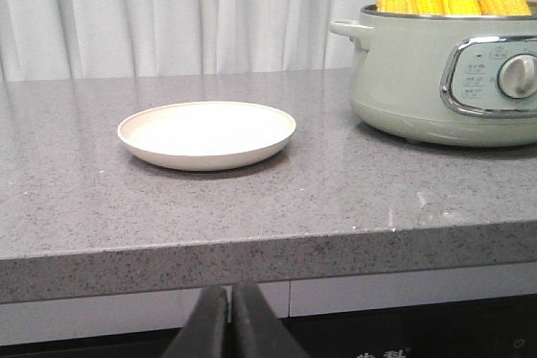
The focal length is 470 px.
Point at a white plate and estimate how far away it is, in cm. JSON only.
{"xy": [198, 135], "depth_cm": 55.7}
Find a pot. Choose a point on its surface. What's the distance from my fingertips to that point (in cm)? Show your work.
Where the fingertips would meet: pixel (227, 315), depth: about 12.0 cm
Pot: pixel (450, 80), depth: about 45.3 cm
Forward = object depth - fingertip depth = 45.3 - 12.0 = 33.3 cm
Right of the fingertips: about 21.2 cm
Down from the fingertips: about -14.2 cm
Distance = sqrt(forward^2 + right^2 + down^2) = sqrt(33.3^2 + 21.2^2 + (-14.2)^2) = 42.0 cm
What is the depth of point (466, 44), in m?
0.439
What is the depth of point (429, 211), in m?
0.386
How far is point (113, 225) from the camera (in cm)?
37.8
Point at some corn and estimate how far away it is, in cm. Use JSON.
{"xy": [513, 1], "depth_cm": 55.5}
